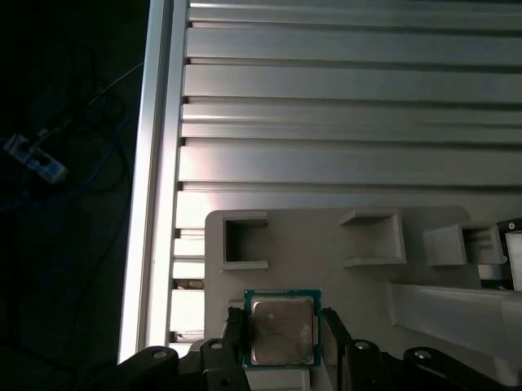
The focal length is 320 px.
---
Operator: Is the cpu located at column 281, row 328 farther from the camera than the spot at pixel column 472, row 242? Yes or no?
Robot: no
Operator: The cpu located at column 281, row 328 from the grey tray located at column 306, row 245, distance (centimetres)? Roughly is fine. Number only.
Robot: 11
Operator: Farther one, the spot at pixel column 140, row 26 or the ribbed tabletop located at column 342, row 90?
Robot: spot at pixel column 140, row 26
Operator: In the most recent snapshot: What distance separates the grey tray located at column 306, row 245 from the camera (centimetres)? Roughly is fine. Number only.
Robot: 26
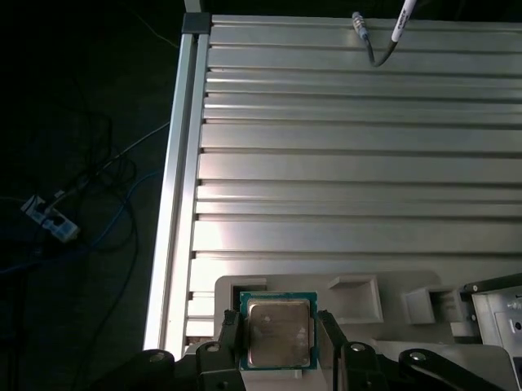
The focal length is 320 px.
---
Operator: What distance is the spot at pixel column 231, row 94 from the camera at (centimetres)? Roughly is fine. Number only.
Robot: 40
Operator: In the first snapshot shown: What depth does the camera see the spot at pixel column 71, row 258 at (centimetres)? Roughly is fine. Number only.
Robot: 106
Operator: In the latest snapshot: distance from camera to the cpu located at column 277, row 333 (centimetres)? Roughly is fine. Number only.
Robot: 14
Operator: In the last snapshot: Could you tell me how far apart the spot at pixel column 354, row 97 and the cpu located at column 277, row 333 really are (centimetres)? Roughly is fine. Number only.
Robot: 33
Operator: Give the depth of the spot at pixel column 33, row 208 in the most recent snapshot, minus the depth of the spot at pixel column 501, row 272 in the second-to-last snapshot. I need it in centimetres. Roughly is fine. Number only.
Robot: 91
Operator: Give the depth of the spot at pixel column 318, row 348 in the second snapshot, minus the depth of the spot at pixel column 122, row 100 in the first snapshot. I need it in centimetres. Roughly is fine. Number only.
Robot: -104
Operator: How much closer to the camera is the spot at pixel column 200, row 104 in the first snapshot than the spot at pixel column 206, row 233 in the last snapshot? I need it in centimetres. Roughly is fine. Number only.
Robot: 4
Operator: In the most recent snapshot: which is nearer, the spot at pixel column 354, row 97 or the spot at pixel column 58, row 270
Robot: spot at pixel column 354, row 97
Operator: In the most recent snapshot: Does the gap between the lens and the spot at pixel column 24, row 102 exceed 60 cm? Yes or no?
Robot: yes
